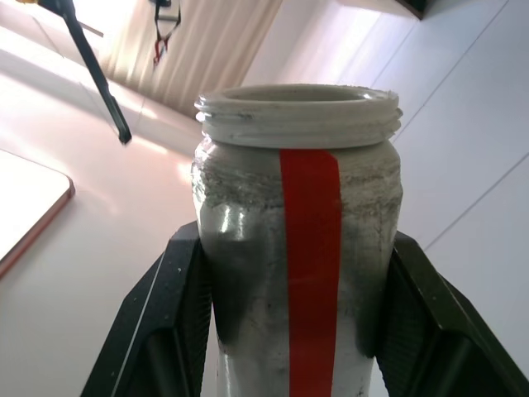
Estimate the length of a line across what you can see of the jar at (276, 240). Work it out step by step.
Actual span ≈ 4.2 cm
Edge pixels: (201, 240), (394, 240)
Span in pixels = 394 - 201 = 193 px
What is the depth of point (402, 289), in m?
0.066
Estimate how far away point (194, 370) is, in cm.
7.1
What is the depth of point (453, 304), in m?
0.062
